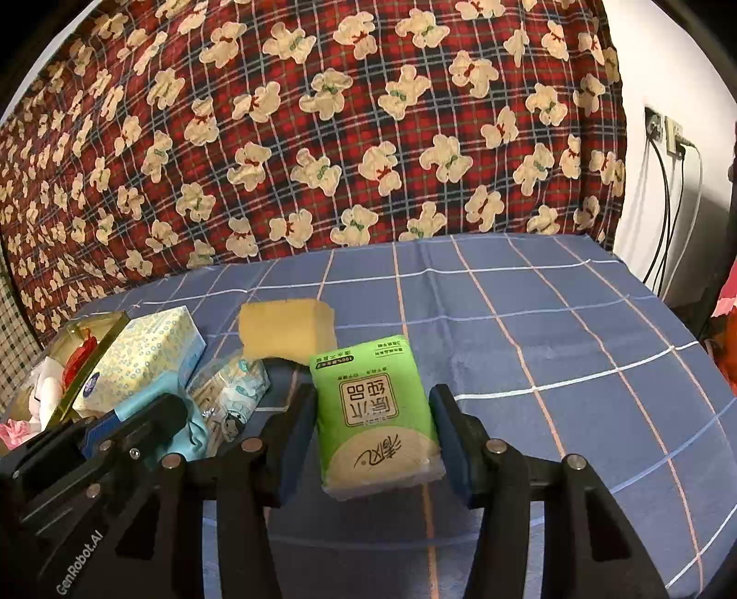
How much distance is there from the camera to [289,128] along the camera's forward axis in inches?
12.19

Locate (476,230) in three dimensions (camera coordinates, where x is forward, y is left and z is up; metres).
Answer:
(0.410, -0.166, 0.136)

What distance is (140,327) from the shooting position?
0.200 metres

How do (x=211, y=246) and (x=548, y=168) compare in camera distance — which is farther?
(x=211, y=246)

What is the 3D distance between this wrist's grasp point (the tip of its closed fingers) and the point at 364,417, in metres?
0.022

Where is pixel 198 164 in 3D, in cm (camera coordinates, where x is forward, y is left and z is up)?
(31.8, 25.8, 22.7)

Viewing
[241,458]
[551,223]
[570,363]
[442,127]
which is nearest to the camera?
[241,458]

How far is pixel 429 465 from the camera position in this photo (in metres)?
0.092

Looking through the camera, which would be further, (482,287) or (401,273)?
(401,273)

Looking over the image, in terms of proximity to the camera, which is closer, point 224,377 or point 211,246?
point 224,377

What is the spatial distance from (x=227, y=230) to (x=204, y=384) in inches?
11.96

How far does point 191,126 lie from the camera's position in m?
0.277

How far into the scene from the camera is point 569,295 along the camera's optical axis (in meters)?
0.259

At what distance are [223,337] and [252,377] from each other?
0.108m

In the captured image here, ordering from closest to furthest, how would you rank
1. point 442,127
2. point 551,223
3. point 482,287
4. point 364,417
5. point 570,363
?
point 364,417 → point 570,363 → point 482,287 → point 442,127 → point 551,223

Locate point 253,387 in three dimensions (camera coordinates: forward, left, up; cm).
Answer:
(18.2, 8.3, -4.9)

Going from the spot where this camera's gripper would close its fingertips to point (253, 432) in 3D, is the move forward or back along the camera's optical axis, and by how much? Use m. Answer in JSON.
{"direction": "forward", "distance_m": 0.043}

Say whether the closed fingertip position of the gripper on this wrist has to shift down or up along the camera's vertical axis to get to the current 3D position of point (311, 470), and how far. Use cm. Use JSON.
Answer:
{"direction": "down", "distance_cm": 5.5}

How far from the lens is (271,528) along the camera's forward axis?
0.384 feet

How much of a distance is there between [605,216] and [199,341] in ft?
2.007

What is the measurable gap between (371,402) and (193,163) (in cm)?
42.6

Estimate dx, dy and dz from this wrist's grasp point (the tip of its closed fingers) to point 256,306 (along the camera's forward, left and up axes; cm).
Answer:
(5.0, 7.9, 4.4)

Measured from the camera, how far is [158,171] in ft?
1.005

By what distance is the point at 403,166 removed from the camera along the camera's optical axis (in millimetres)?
357

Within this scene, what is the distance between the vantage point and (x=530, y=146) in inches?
12.56

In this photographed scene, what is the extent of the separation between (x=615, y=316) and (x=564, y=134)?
0.302 meters

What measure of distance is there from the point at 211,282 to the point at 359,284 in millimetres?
238
